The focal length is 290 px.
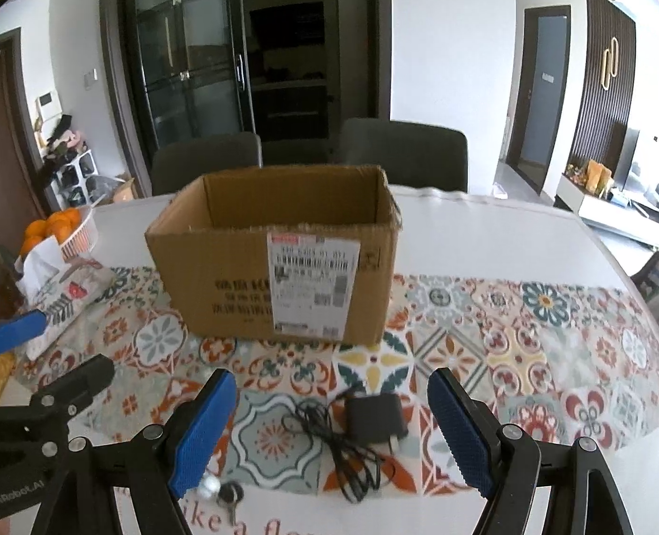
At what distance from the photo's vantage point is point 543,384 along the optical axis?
0.259m

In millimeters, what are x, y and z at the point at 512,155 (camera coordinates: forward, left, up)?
(2963, -2274, 1456)

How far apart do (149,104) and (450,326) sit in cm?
192.3

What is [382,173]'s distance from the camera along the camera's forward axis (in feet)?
1.015

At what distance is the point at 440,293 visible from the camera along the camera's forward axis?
14.97 inches

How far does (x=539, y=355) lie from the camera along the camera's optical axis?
0.950 feet

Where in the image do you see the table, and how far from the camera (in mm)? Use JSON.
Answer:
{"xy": [493, 232], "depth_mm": 497}

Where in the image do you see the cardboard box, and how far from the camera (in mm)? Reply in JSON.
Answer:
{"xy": [275, 271], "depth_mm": 254}

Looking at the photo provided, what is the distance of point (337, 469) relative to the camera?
215 millimetres

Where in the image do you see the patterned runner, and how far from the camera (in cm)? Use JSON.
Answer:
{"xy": [517, 342], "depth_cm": 30.9}

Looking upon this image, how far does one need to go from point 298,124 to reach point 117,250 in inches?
118.43

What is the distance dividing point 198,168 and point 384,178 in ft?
1.979

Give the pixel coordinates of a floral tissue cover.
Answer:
(71, 283)

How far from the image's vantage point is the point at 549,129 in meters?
2.341

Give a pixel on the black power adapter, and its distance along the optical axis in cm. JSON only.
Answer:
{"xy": [374, 416], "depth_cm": 22.9}

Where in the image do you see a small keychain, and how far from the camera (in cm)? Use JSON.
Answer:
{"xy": [224, 492], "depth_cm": 19.1}

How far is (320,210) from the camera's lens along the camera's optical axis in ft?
1.220

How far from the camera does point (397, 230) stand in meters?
0.223

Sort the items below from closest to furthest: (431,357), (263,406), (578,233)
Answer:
(263,406)
(431,357)
(578,233)

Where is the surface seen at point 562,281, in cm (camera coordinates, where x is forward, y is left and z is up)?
(38.9, -40.2, -1.4)

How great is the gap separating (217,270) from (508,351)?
0.340 metres

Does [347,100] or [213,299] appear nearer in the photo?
[213,299]

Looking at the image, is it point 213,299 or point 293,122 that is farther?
point 293,122
